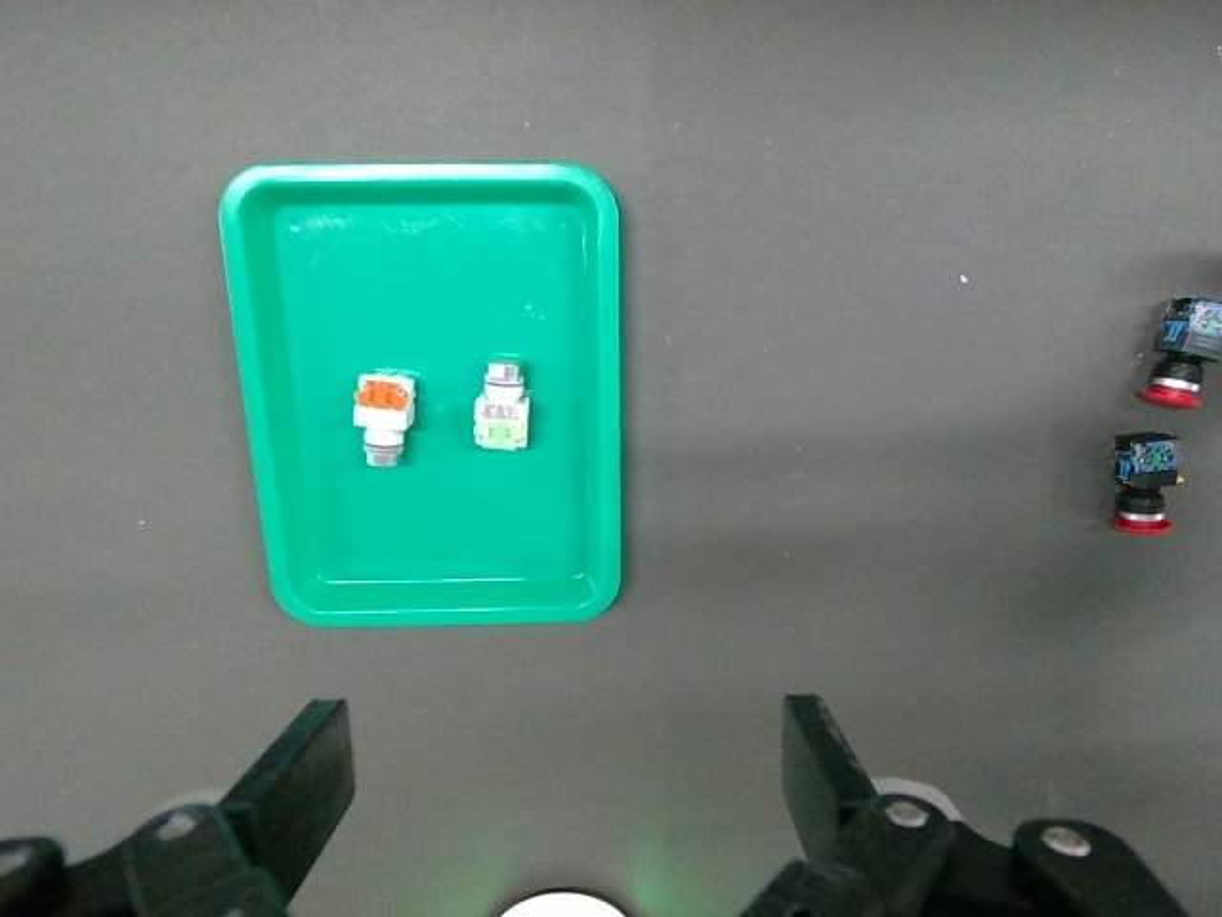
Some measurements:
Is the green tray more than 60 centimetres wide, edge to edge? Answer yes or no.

No.

